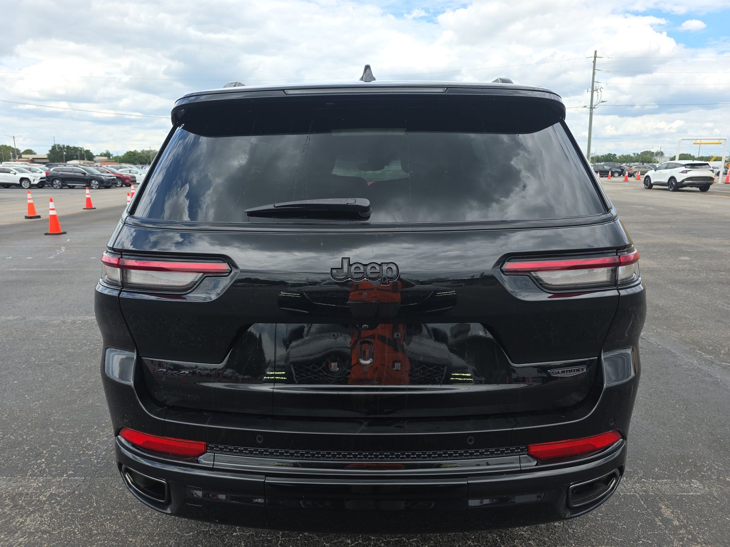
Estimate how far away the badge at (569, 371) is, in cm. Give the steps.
Edge pixels: (549, 374), (586, 369)
True span ≈ 11.0 cm
Span in pixels = √((586 − 549)² + (374 − 369)²) = 37 px
Focal length ≈ 490 px
Distance from the camera = focal length × true span / span in pixels = 490 × 11.0 / 37 = 145.7 cm
